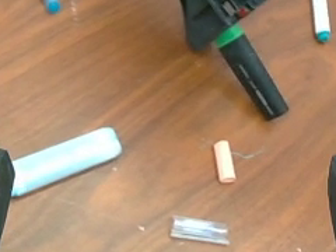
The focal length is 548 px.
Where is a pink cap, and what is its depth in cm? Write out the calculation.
Position in the image: (224, 160)
Edge pixels: (221, 140), (227, 184)
Size in the image = √((227 − 221)² + (184 − 140)²) = 44 px
True size ≈ 3.4 cm
Distance from the camera = focal length × true size / size in the image = 548 × 3.4 / 44 = 42.3 cm
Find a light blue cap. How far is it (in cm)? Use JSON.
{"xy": [66, 161], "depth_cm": 37.6}
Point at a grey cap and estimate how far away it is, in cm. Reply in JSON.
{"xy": [200, 230], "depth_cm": 38.9}
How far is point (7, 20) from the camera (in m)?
0.427
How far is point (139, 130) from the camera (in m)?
0.417
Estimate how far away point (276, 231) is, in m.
0.412
